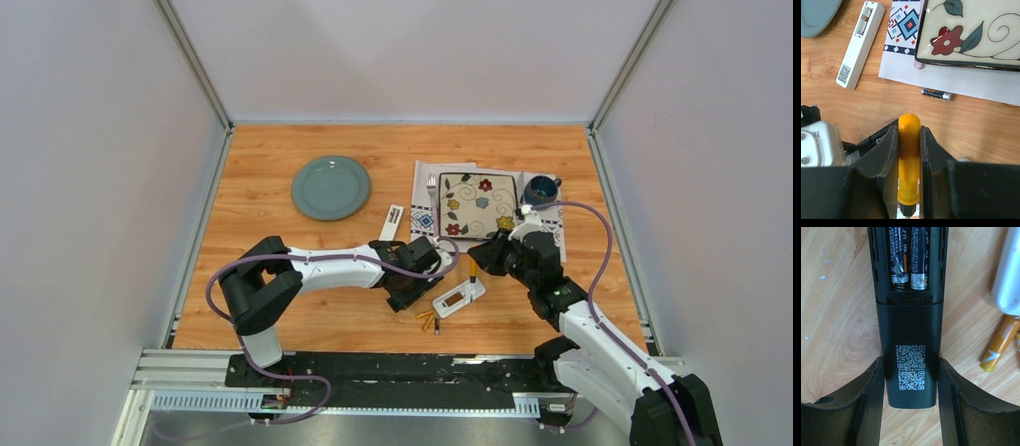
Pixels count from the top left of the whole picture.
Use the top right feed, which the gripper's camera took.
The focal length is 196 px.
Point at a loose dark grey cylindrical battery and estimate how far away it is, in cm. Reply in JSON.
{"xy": [937, 94], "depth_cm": 24.4}
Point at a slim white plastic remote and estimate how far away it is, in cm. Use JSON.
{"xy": [858, 41], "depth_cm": 32.3}
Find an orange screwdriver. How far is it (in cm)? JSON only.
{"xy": [909, 160], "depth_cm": 13.5}
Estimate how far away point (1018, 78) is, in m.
0.195
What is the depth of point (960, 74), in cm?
23.2
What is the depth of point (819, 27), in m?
0.400
